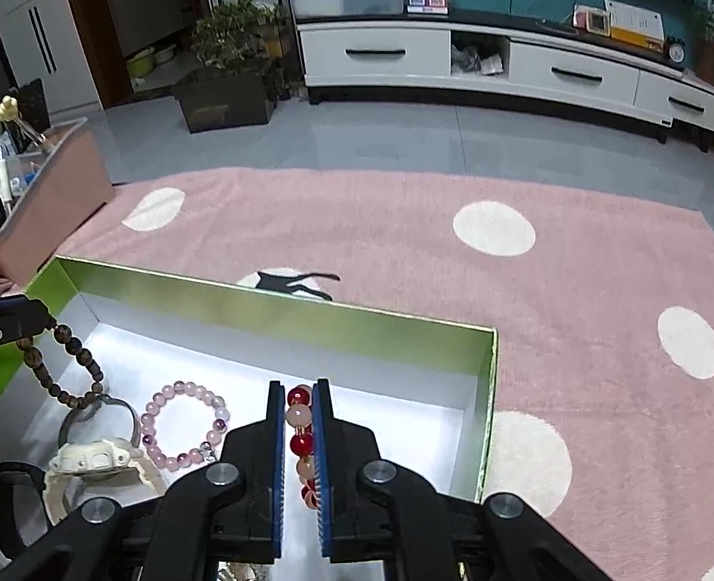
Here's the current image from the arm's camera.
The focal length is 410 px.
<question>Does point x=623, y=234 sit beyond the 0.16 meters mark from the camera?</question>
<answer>yes</answer>
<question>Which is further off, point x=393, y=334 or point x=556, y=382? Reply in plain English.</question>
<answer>Point x=556, y=382 sits farther back.</answer>
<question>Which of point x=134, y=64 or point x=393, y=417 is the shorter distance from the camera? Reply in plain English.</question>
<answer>Should be point x=393, y=417.</answer>
